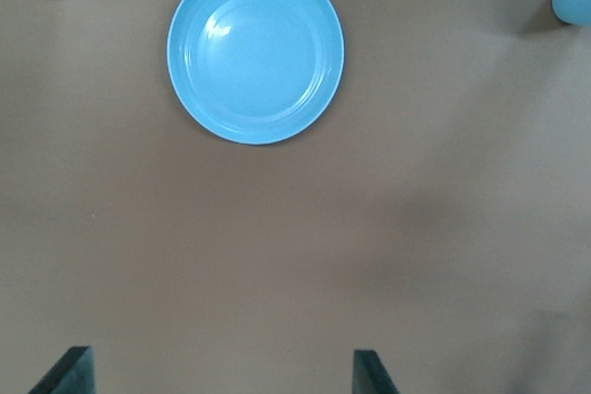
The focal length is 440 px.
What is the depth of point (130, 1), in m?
0.506
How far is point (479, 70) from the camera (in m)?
0.517
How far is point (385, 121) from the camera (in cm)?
53.4
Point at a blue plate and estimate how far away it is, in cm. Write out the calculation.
Pixel: (257, 44)
Endpoints: (167, 51), (343, 51)
Size in the image = 343 - 167 = 176 px
Real size: about 20.0 cm
Distance = focal length * real size / size in the image = 440 * 20.0 / 176 = 50.0 cm
